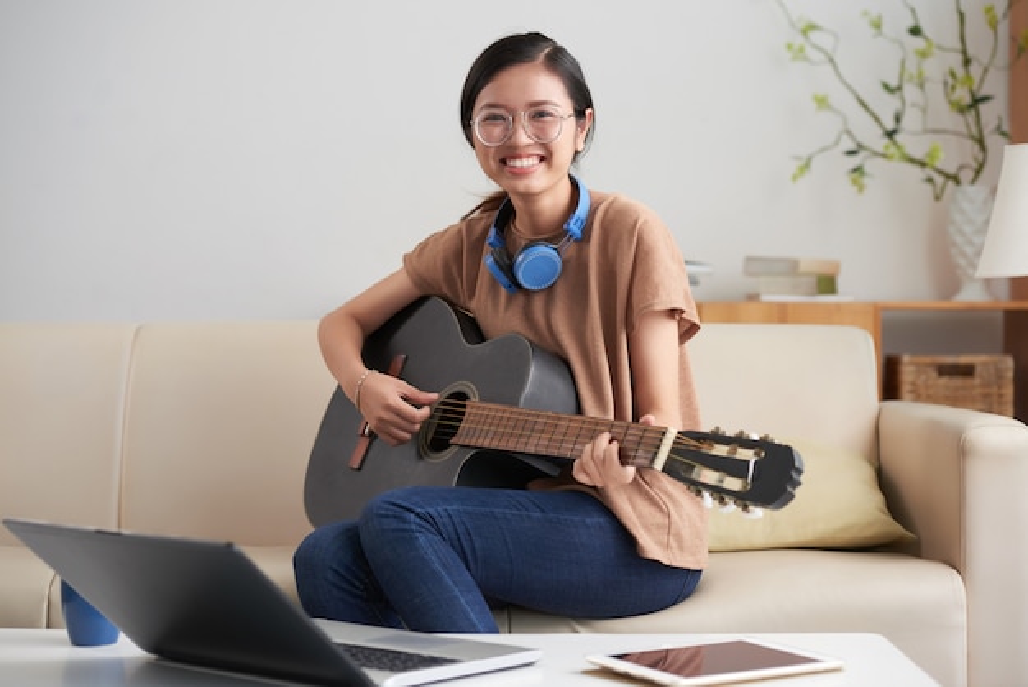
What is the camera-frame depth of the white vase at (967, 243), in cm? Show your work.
Edges: (970, 185), (967, 301)
Actual span across the line of sight ≈ 28.7 cm
Apparent span = √((970 - 967)² + (301 - 185)²) = 116 px
Focal length ≈ 1370 px
Distance = focal length · actual span / apparent span = 1370 · 28.7 / 116 = 339.0 cm
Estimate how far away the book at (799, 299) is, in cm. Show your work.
Edges: (755, 298), (854, 298)
Actual span across the line of sight ≈ 23.8 cm
Apparent span = 854 - 755 = 99 px
Distance = focal length · actual span / apparent span = 1370 · 23.8 / 99 = 329.4 cm
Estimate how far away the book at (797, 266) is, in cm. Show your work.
Edges: (743, 265), (840, 265)
Actual span across the line of sight ≈ 23.3 cm
Apparent span = 840 - 743 = 97 px
Distance = focal length · actual span / apparent span = 1370 · 23.3 / 97 = 329.1 cm
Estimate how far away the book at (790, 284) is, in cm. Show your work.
Edges: (754, 284), (836, 284)
Actual span across the line of sight ≈ 19.8 cm
Apparent span = 836 - 754 = 82 px
Distance = focal length · actual span / apparent span = 1370 · 19.8 / 82 = 330.8 cm
